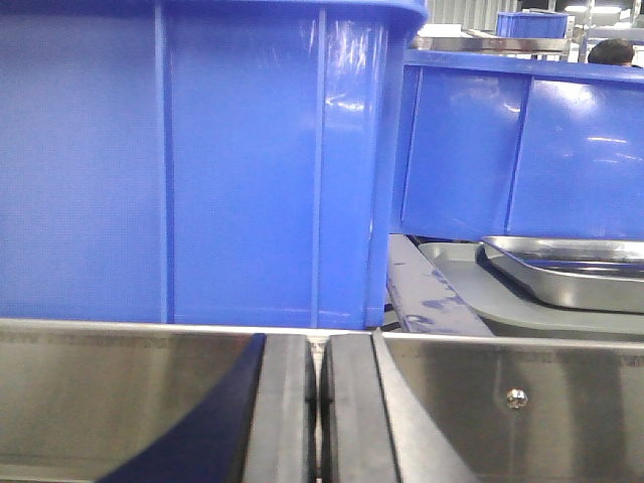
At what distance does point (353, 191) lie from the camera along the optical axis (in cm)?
24.1

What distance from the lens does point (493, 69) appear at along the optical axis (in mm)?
468

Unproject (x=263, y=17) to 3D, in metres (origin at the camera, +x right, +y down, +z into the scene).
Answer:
(-0.021, -0.089, 0.220)

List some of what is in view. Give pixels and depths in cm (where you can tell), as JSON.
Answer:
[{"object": "duller grey tray", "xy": [465, 292]}, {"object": "shiny silver tray", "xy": [569, 275], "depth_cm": 35.3}, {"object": "screw", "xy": [515, 399], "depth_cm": 21.8}]

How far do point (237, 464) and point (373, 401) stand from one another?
0.026m

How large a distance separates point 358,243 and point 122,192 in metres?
0.118

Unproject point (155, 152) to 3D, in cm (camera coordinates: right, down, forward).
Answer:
(-7.4, -3.2, 23.7)

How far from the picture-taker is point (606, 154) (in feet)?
1.564

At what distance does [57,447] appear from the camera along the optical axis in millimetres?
224

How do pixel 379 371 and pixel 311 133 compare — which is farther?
pixel 311 133

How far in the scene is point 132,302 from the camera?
0.780ft

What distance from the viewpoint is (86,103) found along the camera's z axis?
0.729ft

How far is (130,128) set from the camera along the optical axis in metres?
0.231

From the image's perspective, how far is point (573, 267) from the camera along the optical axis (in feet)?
1.503

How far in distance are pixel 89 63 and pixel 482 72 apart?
0.368m

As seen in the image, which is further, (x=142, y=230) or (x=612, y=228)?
(x=612, y=228)

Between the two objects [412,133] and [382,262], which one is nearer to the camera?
[382,262]

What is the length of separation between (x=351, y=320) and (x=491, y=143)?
0.295 m
